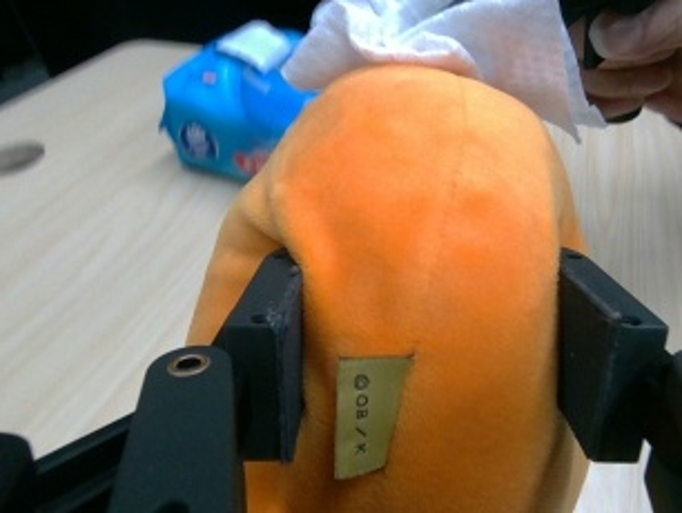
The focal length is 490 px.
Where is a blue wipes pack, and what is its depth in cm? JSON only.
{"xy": [235, 105], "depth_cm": 31.4}
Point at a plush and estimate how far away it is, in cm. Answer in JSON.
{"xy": [408, 195], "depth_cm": 8.3}
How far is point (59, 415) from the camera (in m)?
0.221
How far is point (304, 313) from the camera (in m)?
0.082
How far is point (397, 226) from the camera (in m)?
0.081
